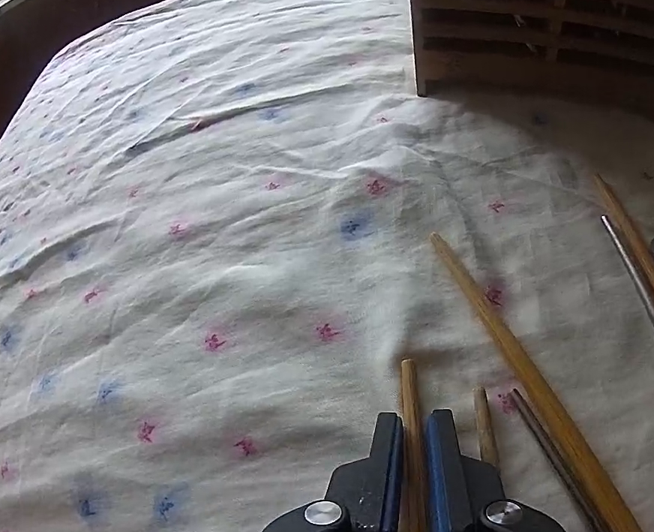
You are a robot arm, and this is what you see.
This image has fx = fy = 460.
How far is the surface at (531, 530) from me, looking through this camera? Roughly is fine. approximately 0.06 m
Need to know how much deeper the surface at (557, 230) is than the surface at (612, 421). Roughly is fine. approximately 0.05 m
i need the depth for the surface at (335, 61)
Roughly is fine. approximately 0.27 m
What's the camera depth reading for the surface at (26, 216)? Roughly is fine. approximately 0.23 m
How far is the surface at (26, 216) away from the surface at (335, 61)? Roughly is fine. approximately 0.21 m
When you look at this picture and think about how far things are from the camera, which would you say is nearer, the surface at (405, 37) or the surface at (263, 392)? the surface at (263, 392)
